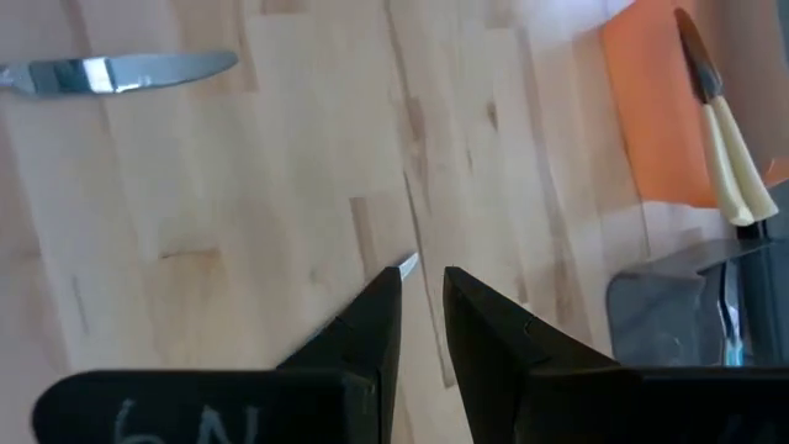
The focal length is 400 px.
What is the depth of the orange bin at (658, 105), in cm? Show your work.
True size ≈ 6.3 cm
Opposite edges: (618, 110), (696, 101)
Size in pixels = √((696 - 618)² + (110 - 101)²) = 79 px
Depth = focal length · true size / size in pixels = 400 · 6.3 / 79 = 31.9 cm
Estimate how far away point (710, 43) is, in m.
0.373
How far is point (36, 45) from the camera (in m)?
0.218
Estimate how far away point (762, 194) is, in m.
0.297
